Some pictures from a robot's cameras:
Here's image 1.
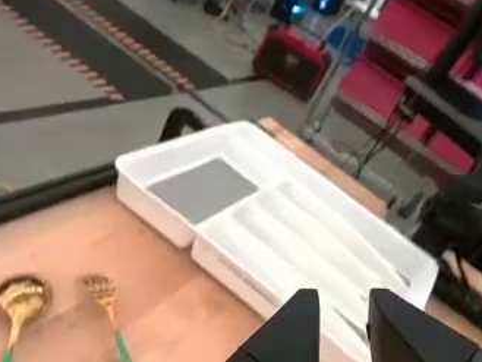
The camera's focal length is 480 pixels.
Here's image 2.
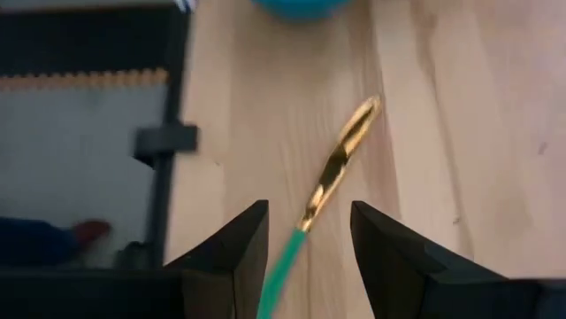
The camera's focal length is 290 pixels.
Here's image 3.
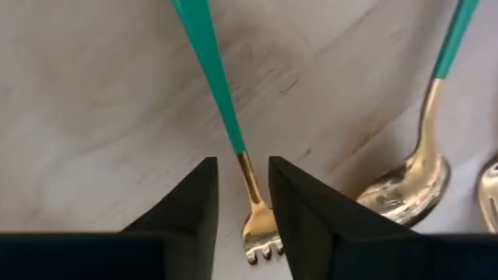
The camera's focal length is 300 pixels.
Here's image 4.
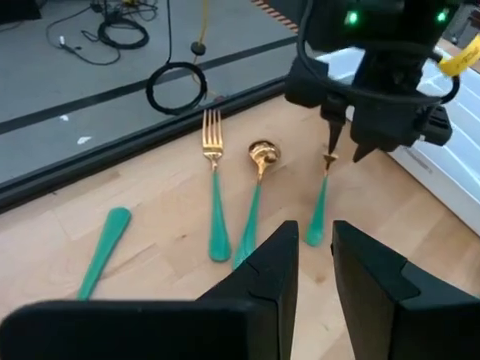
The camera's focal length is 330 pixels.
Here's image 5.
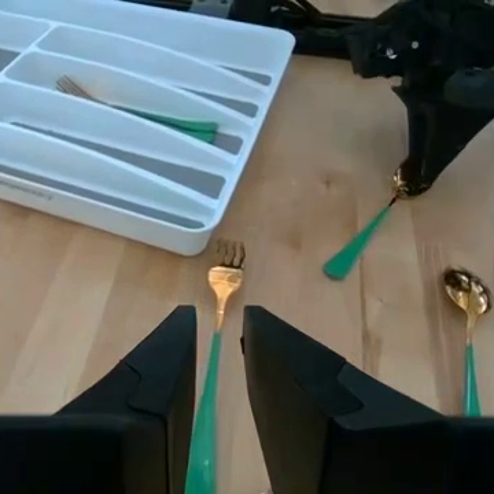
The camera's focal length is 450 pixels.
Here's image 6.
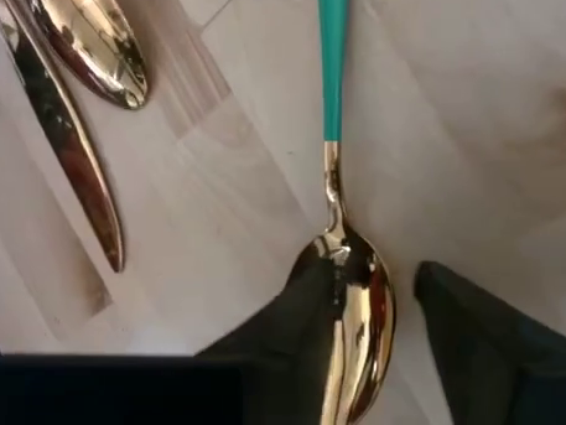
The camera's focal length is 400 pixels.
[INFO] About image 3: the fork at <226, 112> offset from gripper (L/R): Left 0.5 centimeters.
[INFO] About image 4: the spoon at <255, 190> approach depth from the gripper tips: 26.8 centimeters.
